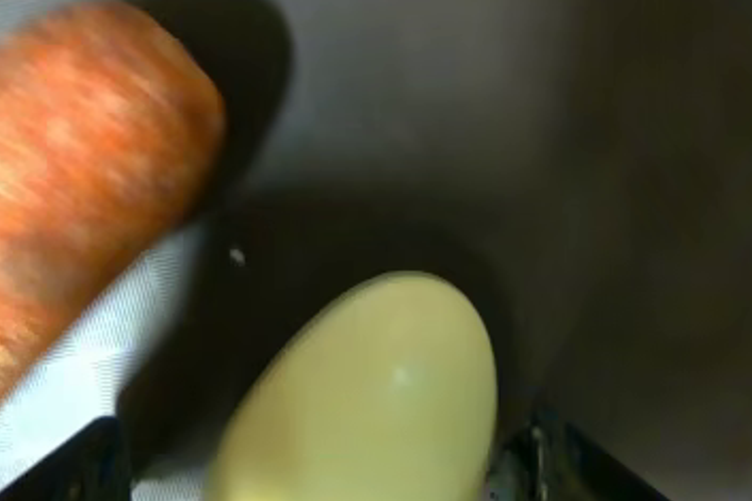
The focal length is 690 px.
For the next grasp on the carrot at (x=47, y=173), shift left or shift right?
left
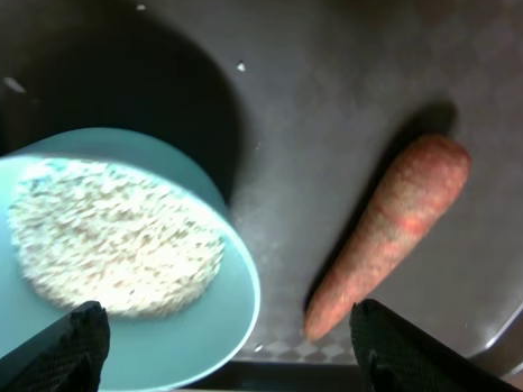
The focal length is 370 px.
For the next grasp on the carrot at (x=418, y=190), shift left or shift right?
right
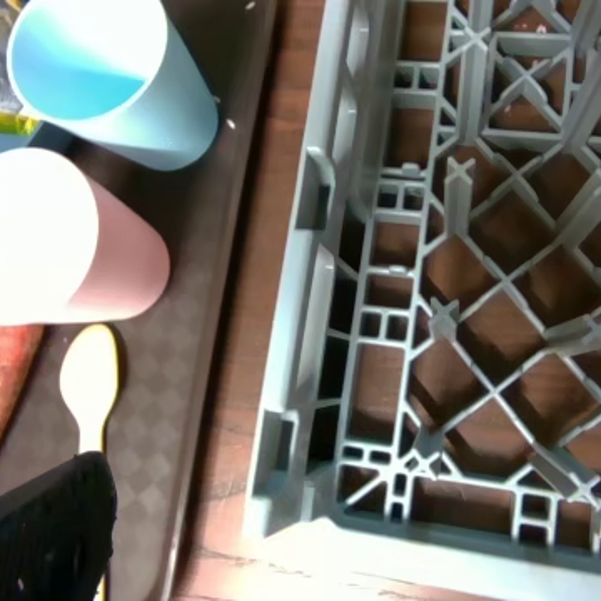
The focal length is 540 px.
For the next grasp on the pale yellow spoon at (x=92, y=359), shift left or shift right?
left
